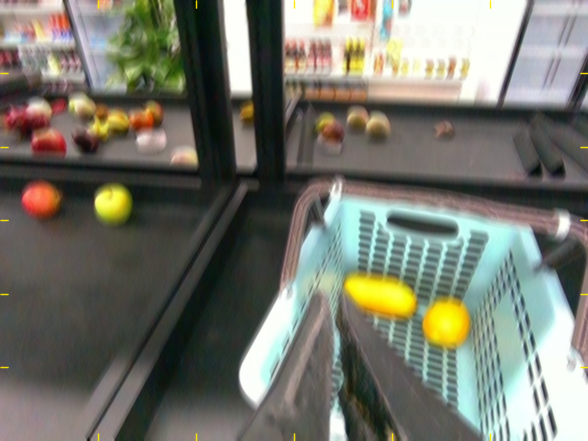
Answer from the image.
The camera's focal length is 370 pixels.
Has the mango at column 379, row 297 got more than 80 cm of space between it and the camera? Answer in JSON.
{"result": false}
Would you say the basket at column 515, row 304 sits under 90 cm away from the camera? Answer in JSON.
{"result": true}
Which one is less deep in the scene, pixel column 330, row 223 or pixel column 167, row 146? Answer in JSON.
{"result": "pixel column 330, row 223"}
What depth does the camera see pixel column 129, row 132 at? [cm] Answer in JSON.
{"result_cm": 140}
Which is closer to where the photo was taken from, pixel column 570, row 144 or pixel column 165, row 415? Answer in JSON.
{"result": "pixel column 165, row 415"}
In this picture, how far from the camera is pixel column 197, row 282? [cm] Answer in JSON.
{"result_cm": 62}
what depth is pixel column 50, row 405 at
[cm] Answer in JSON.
{"result_cm": 48}
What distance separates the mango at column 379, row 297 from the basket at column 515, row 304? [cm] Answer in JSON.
{"result_cm": 20}
